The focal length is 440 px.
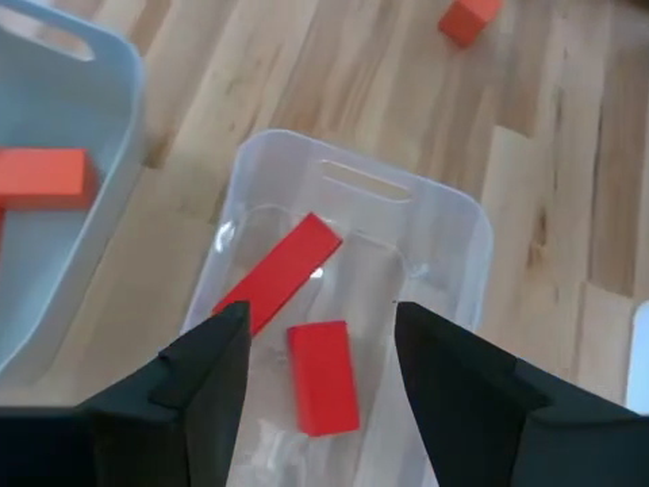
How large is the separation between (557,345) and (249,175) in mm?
250

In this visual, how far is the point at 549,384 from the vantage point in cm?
7.0

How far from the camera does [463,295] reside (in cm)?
24.6

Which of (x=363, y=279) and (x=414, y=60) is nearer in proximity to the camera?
(x=363, y=279)

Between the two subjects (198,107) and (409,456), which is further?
(198,107)

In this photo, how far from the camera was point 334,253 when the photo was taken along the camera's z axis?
303 millimetres

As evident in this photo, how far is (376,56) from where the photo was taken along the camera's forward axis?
0.354m

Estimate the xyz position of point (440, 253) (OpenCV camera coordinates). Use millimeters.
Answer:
(80, 7, 312)

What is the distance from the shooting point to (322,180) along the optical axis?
10.38 inches

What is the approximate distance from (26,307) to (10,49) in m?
0.156

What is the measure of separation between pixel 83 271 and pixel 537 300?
1.005 ft

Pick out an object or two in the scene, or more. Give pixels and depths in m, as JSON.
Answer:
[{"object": "long deep red bar", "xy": [276, 275], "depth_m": 0.267}, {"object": "short deep red block", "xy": [325, 376], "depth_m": 0.247}]

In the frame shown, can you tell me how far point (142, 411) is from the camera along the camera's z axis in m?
0.055

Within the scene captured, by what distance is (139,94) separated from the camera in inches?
8.62

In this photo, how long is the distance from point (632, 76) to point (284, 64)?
0.316m

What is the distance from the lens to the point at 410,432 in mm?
284

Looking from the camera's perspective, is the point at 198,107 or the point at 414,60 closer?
the point at 198,107

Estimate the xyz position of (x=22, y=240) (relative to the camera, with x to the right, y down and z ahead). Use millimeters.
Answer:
(-186, -2, 254)
